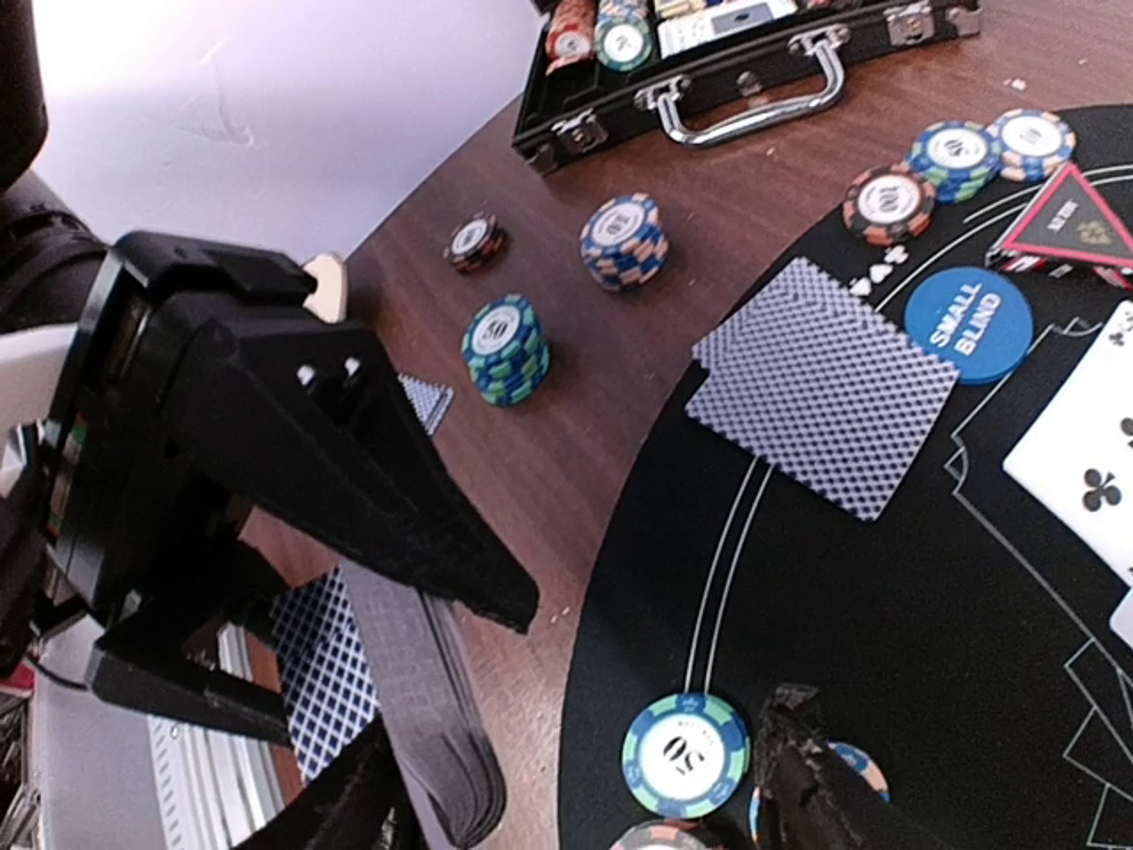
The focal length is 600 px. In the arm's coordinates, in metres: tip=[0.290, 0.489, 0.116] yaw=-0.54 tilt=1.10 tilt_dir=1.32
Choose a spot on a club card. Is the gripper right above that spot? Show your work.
Club card: at (1071, 461)
Where the gripper would land: (733, 751)
Error right in the image ≈ 0.124 m
Error up in the image ≈ 0.062 m
Image right, in the arm's axes = (cos(yaw), sin(yaw)) = (cos(-0.54), sin(-0.54)) = (0.858, -0.514)
Image up, in the arm's axes = (-sin(yaw), cos(yaw)) = (0.514, 0.858)
Move = error right · image right + error up · image up = 0.124 · (0.858, -0.514) + 0.062 · (0.514, 0.858) = (0.138, -0.011) m
New position = tip + move = (0.290, 0.489) + (0.138, -0.011) = (0.428, 0.478) m
Distance to move = √(0.138² + (-0.011)²) = 0.138 m
Lined up (within 0.02 m)? 0.138 ≥ 0.02, so no
